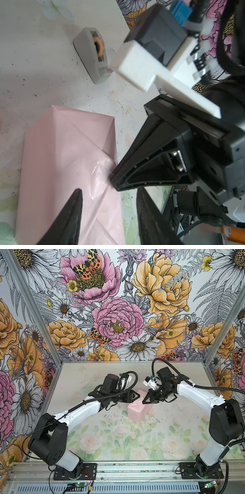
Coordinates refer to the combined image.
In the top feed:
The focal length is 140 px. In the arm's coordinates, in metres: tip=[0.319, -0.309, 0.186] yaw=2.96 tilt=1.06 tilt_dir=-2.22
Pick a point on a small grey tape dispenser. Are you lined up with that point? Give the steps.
Small grey tape dispenser: pixel (91, 57)
Spot straight below the gripper: (38, 191)
Gap right in the picture ~ 0.054 m
Gap up in the picture ~ 0.268 m
Picture right, in the arm's axes = (cos(yaw), sin(yaw)) = (cos(2.96), sin(2.96)) = (-0.984, 0.181)
Picture up, in the arm's axes = (-sin(yaw), cos(yaw)) = (-0.181, -0.984)
Move = gap right * picture right + gap up * picture up = 0.054 * (-0.984, 0.181) + 0.268 * (-0.181, -0.984) = (-0.102, -0.254) m
New position = tip + move = (0.319, -0.309) + (-0.102, -0.254) = (0.217, -0.563) m
Length of the move = sqrt((-0.102)**2 + (-0.254)**2) = 0.274 m
Lined up (within 0.02 m)? 0.274 >= 0.02, so no
